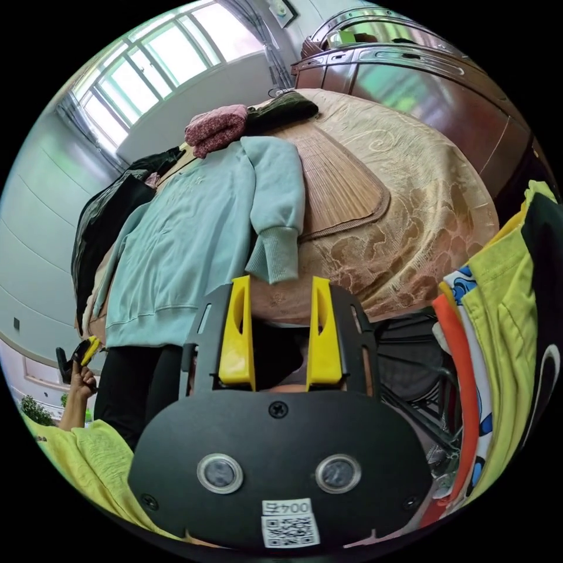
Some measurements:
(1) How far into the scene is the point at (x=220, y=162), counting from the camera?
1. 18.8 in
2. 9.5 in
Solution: 1
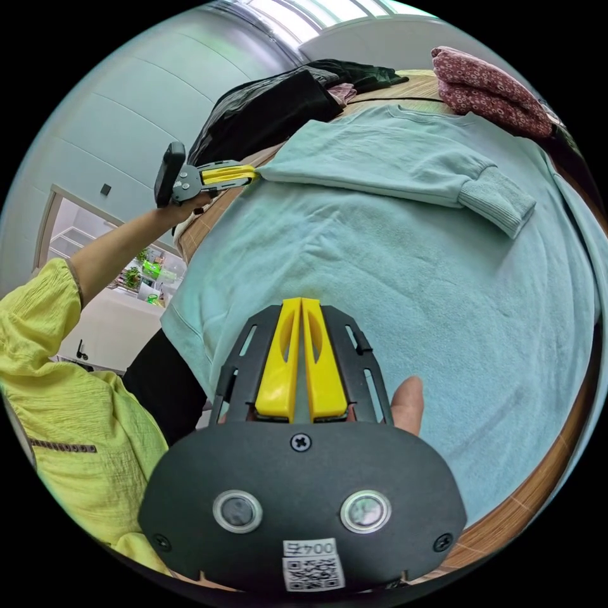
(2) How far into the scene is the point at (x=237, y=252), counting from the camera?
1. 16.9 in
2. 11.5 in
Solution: 2
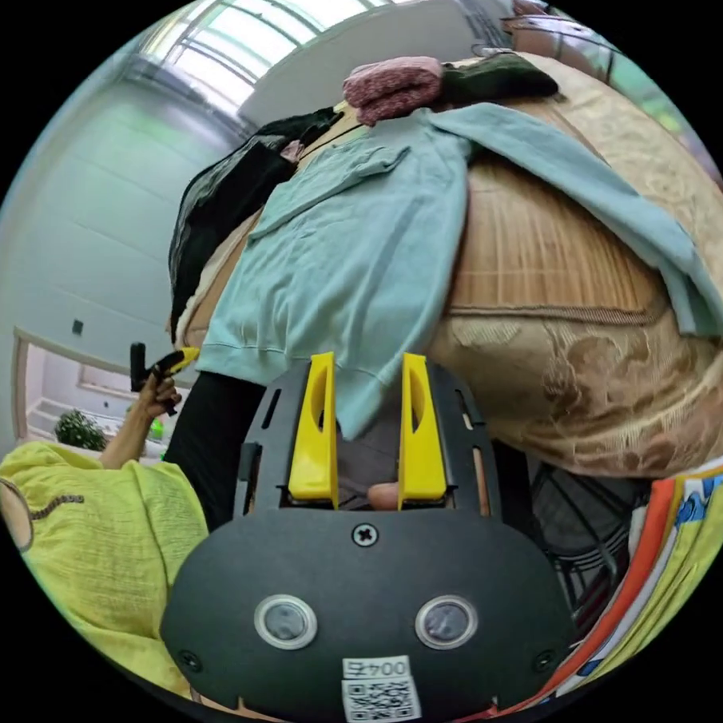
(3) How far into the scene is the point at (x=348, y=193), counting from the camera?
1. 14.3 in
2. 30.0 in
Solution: 1
